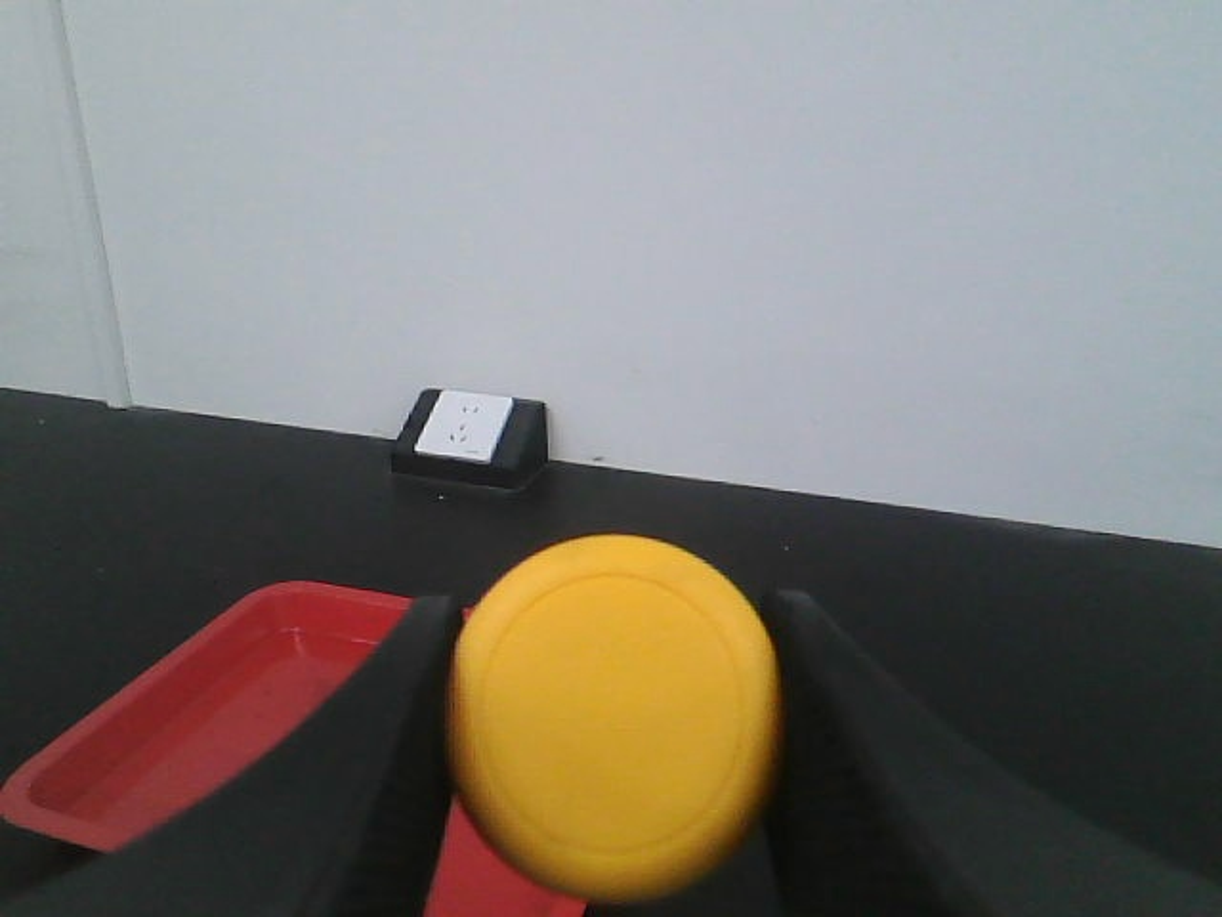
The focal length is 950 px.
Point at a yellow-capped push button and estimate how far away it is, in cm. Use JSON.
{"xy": [615, 717], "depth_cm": 9.2}
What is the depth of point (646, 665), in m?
0.101
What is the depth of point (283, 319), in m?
1.100
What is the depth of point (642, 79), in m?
0.878
